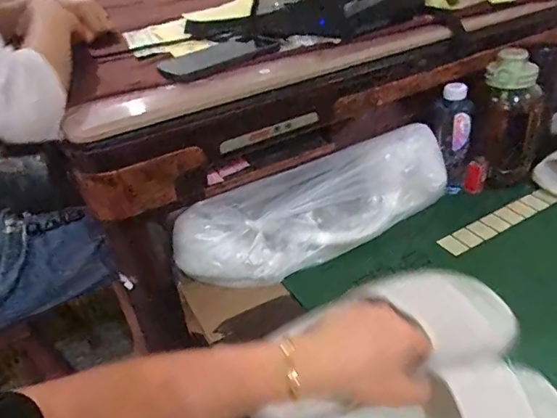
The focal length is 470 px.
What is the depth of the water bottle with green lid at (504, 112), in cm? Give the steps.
Opposite edges: (525, 48), (496, 187)
Actual size ≈ 22.9 cm
Size in pixels = √((525 − 496)² + (187 − 48)²) = 142 px
Distance from the camera = focal length × actual size ÷ size in pixels = 470 × 22.9 ÷ 142 = 75.8 cm
